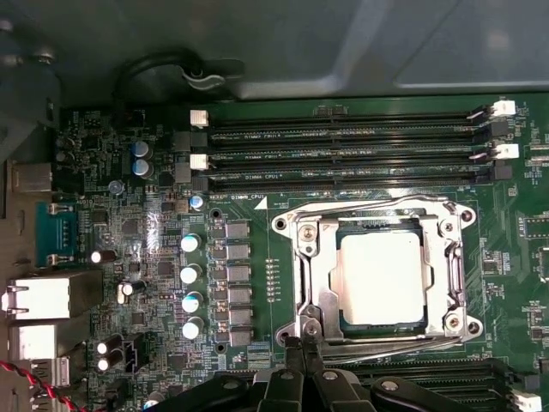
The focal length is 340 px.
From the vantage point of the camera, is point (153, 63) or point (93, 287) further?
point (93, 287)

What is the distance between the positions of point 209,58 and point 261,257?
93mm

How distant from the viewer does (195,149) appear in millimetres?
155

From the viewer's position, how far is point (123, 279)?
16.8 cm

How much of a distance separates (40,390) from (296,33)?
0.188 meters

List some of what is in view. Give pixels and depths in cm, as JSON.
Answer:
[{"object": "cpu cover", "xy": [374, 225], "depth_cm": 16.6}]

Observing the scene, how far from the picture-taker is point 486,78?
0.531 ft

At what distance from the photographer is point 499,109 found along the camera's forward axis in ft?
0.512

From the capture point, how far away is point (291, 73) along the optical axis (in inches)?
6.16

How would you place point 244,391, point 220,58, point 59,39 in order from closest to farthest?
point 244,391 → point 59,39 → point 220,58

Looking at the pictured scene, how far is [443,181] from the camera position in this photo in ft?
0.557

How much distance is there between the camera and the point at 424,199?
6.66 inches

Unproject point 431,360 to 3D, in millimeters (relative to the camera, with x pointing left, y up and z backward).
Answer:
(-78, -74, -167)

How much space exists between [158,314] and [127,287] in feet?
0.073

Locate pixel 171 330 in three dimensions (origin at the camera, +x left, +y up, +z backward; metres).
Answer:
(0.051, -0.059, -0.167)

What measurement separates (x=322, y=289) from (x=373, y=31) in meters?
0.111

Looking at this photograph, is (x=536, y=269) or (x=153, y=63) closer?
(x=153, y=63)

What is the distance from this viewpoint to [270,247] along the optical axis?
16.9cm
